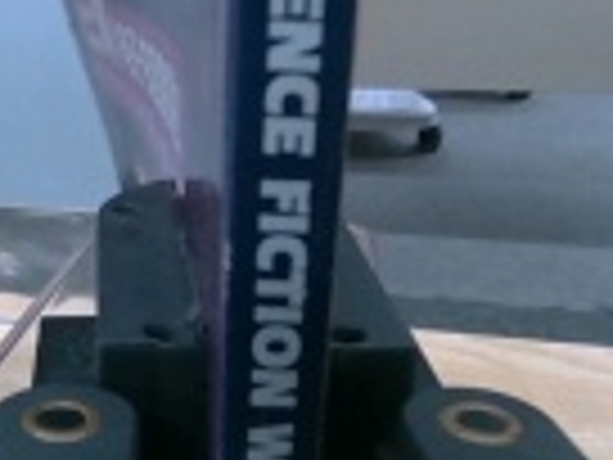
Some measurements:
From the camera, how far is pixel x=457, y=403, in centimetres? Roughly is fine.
8 cm
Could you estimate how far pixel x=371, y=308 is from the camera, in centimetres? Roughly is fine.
8 cm
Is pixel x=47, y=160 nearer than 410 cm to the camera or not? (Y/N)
Y
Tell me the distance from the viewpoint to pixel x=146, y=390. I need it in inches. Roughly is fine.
3 in
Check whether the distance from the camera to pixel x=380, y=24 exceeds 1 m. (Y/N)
Y
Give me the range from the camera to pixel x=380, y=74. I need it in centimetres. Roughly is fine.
155 cm
